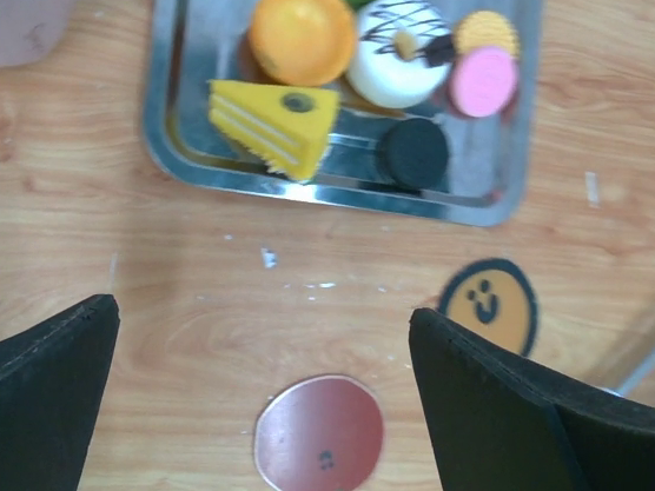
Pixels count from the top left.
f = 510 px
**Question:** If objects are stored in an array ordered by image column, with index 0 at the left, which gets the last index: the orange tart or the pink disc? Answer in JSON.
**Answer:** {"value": "the pink disc"}

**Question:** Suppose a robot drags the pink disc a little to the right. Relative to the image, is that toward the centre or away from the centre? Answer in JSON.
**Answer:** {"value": "away from the centre"}

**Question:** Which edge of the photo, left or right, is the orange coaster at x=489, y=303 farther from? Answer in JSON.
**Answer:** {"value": "left"}

